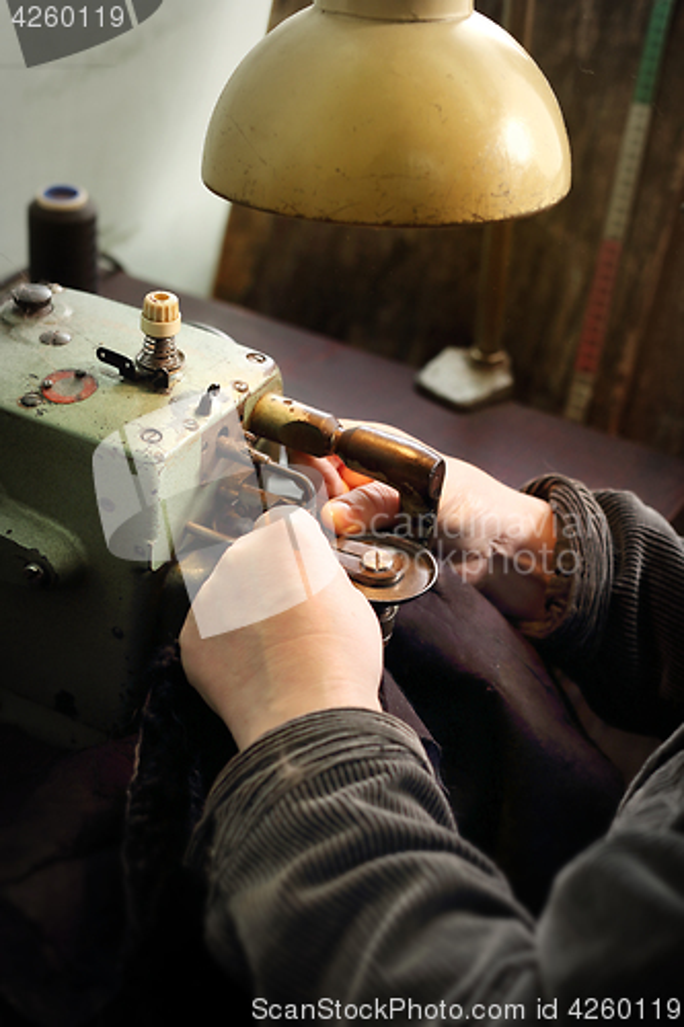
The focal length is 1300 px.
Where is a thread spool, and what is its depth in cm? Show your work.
Location: (62, 237)
Endpoints: (58, 185), (68, 286)
Span in the image = √((68 - 58)² + (286 - 185)²) = 101 px
Real span ≈ 8.0 cm
Distance from the camera = focal length · real span / span in the image = 1300 · 8.0 / 101 = 103.0 cm
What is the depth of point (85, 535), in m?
0.726
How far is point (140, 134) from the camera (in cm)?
104.7
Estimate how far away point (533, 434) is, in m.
1.122
